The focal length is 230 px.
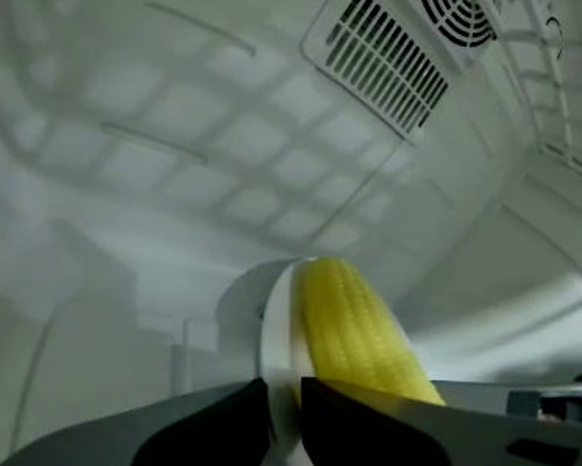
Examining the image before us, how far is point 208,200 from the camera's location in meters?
0.134

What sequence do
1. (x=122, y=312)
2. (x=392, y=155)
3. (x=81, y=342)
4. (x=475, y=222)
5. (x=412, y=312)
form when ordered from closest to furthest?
(x=81, y=342) → (x=122, y=312) → (x=392, y=155) → (x=475, y=222) → (x=412, y=312)

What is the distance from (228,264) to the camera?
0.160m

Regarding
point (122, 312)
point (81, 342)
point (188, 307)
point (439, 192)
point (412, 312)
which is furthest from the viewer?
point (412, 312)

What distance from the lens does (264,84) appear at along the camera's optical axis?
4.42 inches

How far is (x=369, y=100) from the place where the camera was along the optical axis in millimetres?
132

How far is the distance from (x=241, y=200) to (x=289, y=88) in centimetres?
6.8

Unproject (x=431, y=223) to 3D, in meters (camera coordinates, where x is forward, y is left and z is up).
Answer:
(0.204, -0.131, 0.011)

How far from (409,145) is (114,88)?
0.178 metres

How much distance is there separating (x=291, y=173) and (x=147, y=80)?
9.1 cm

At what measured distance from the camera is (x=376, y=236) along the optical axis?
0.194m

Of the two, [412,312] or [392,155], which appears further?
[412,312]

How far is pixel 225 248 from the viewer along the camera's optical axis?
154 millimetres

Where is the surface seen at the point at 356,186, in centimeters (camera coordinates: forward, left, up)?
(16.3, -4.6, 3.3)

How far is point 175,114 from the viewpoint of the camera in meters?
0.105

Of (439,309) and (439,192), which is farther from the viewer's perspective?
(439,309)

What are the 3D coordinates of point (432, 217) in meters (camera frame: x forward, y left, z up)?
(0.199, -0.130, 0.017)

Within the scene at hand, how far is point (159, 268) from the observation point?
0.133 metres

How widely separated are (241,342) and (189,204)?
0.086 m

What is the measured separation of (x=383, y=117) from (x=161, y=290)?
17.2 cm

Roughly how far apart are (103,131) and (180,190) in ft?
0.166

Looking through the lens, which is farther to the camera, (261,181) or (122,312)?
(261,181)

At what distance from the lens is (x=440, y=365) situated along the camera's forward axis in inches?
7.71
